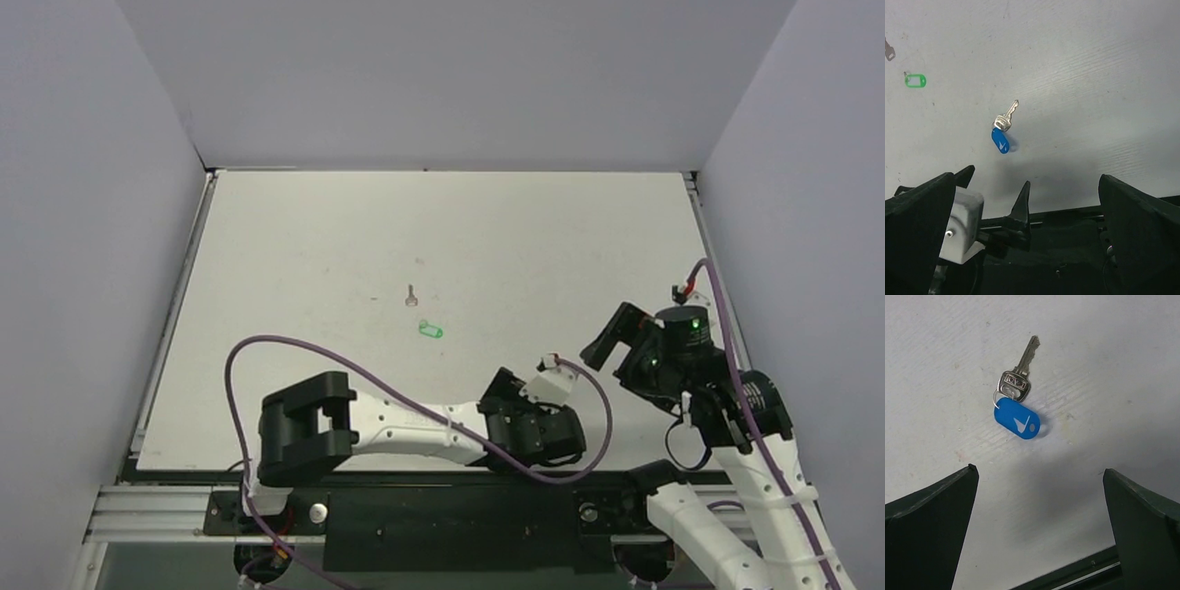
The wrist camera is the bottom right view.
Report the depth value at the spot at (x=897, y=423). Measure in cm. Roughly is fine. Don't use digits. Twenty-three centimetres.
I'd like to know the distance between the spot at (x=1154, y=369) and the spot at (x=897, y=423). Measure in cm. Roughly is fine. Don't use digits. Twenty-three centimetres.
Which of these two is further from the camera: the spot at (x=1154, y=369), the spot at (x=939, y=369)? The spot at (x=939, y=369).
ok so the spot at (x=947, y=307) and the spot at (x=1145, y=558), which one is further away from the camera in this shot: The spot at (x=947, y=307).
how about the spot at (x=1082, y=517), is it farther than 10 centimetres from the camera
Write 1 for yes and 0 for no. 1
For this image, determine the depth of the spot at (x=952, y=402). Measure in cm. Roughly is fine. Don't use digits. Twenty-one centimetres.
